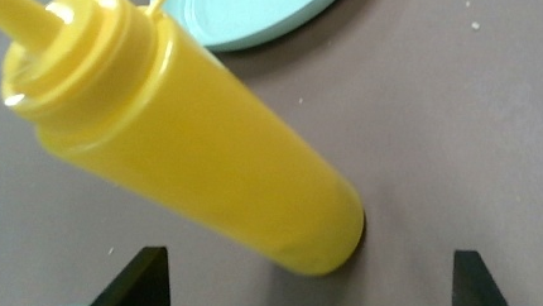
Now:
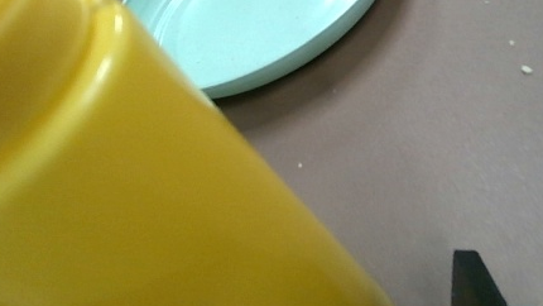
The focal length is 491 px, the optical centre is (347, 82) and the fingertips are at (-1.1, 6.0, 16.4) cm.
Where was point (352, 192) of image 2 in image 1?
[338, 120]
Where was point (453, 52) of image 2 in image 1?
[423, 11]
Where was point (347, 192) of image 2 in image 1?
[334, 120]
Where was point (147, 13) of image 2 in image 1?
out of view
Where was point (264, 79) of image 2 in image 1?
[274, 34]
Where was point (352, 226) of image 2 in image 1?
[336, 145]
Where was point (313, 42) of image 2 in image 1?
[313, 3]
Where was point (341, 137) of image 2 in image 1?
[332, 79]
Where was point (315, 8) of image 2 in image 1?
out of view
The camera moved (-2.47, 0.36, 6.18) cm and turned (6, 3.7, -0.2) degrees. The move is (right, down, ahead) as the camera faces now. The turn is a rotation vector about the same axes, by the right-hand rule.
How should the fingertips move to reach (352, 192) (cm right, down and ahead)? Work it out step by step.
In image 1: (338, 120)
Lens distortion: small
Corrected for the turn = (338, 120) rotated by (-6, -3.7, 0.2) degrees = (306, 172)
Shift in x = 306 − 352 = -46 px
Pixels from centre = 306 − 347 = -41 px
Depth = (focal length × move right − pixels from centre × move ahead) ÷ shift = (491 × (-2.47) − (-41) × 6.18) ÷ (-46) = (-1212.77 − (-253.38)) ÷ (-46) = -959.39 ÷ (-46) = 20.9 cm
Right of the camera = (x − centre x) × depth ÷ focal length = (352 − 347) × 20.9 ÷ 491 = 0.2 cm
Down from the camera = (y − centre y) × depth ÷ focal length = (192 − 82) × 20.9 ÷ 491 = 4.7 cm
Offset = (right, down, depth) − fingertips = (0.2, 4.7, 20.9) − (-1.1, 6.0, 16.4) = (1.3, -1.3, 4.5) cm
Between the fingers? no
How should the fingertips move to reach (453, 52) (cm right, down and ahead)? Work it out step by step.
In image 1: (423, 11)
Lens distortion: small
Corrected for the turn = (423, 11) rotated by (-6, -3.7, 0.2) degrees = (390, 63)
Shift in x = 390 − 453 = -63 px
Pixels from centre = 390 − 347 = 43 px
Depth = (focal length × move right − pixels from centre × move ahead) ÷ shift = (491 × (-2.47) − 43 × 6.18) ÷ (-63) = (-1212.77 − 265.74) ÷ (-63) = -1478.51 ÷ (-63) = 23.5 cm
Right of the camera = (x − centre x) × depth ÷ focal length = (453 − 347) × 23.5 ÷ 491 = 5.1 cm
Down from the camera = (y − centre y) × depth ÷ focal length = (52 − 82) × 23.5 ÷ 491 = -1.4 cm
Offset = (right, down, depth) − fingertips = (5.1, -1.4, 23.5) − (-1.1, 6.0, 16.4) = (6.2, -7.4, 7.1) cm
Between the fingers? no
